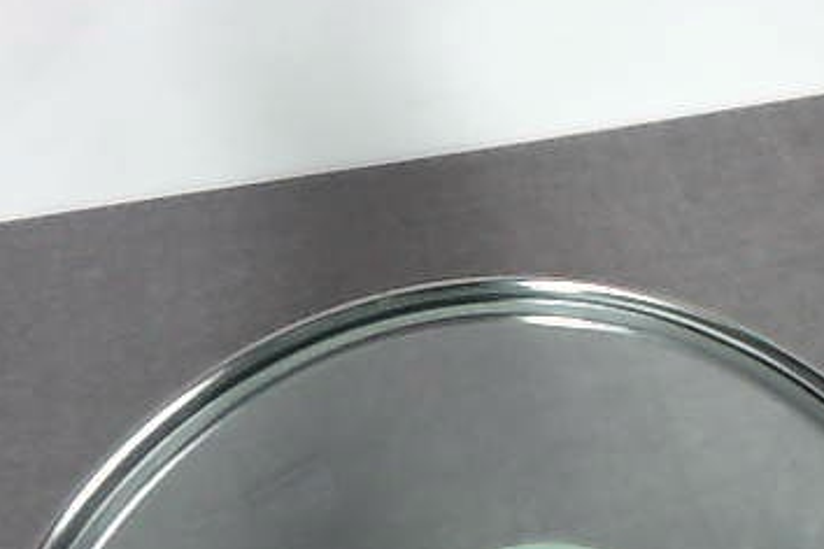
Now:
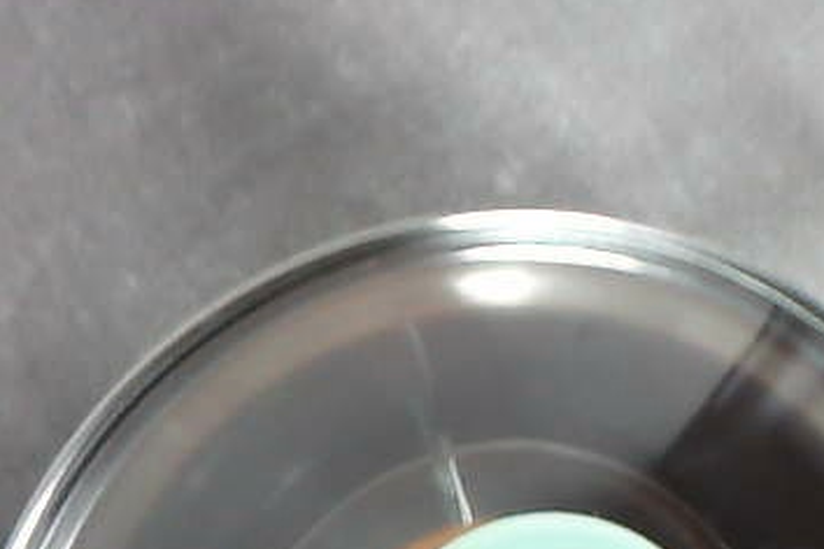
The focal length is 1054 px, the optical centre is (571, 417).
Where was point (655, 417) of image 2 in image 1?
out of view
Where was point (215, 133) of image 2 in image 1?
out of view
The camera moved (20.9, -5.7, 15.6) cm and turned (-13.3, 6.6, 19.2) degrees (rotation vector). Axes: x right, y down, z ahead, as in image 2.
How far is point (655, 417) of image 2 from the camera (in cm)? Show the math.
Match in image 1: out of view, so can't triangulate
Estimated depth ≈ 18.0 cm
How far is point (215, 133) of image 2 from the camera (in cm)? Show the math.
Match in image 1: out of view, so can't triangulate
Estimated depth ≈ 32.9 cm
